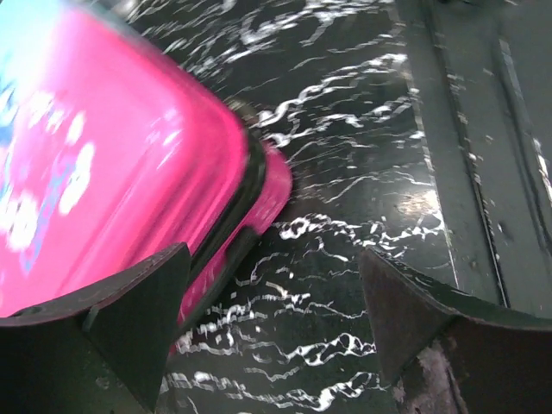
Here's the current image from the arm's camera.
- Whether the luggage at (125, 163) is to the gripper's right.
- no
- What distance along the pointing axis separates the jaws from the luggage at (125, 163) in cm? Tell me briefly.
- 12.2 cm ahead.
